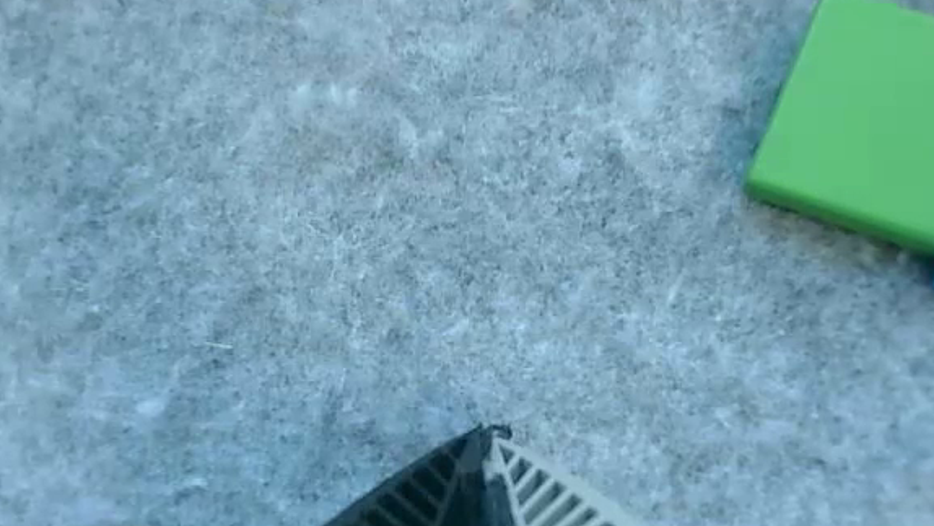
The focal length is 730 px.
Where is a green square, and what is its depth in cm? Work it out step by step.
Location: (899, 105)
Edge pixels: (854, 229), (925, 15)
Size in pixels = √((925 - 854)² + (229 - 15)²) = 225 px
Real size ≈ 3.6 cm
Distance = focal length · real size / size in pixels = 730 · 3.6 / 225 = 11.7 cm
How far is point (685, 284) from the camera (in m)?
0.13
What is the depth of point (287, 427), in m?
0.14
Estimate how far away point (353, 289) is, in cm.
13.9
